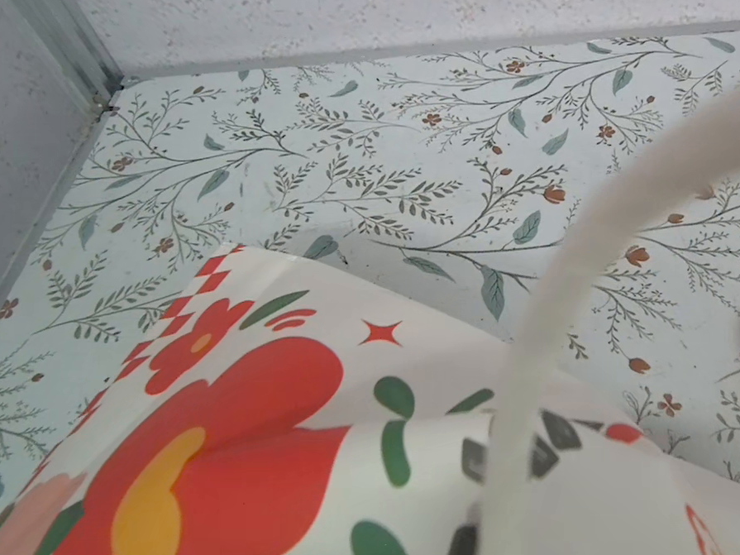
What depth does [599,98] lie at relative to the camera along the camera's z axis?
0.42 metres

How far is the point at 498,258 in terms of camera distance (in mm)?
369

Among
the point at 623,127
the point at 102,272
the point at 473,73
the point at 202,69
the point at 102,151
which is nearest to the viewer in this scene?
the point at 623,127

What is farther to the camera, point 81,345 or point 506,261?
point 81,345

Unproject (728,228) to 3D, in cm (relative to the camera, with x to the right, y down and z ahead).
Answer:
(24.0, -3.0, 33.2)

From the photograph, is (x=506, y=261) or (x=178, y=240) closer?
(x=506, y=261)

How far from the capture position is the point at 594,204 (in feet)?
1.21

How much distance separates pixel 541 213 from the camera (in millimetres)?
378

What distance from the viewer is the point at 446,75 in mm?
484

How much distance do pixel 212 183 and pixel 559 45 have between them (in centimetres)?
32.1

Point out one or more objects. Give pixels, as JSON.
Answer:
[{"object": "cord handle", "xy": [543, 307]}]

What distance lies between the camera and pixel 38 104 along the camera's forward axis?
580mm

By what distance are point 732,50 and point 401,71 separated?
29.3 cm

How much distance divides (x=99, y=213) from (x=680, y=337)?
432 mm

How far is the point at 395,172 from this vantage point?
0.43 m

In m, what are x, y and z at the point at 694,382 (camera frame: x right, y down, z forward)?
(0.182, 0.057, 0.287)

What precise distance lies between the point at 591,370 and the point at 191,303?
0.691 feet

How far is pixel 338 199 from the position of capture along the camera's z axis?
43.3cm
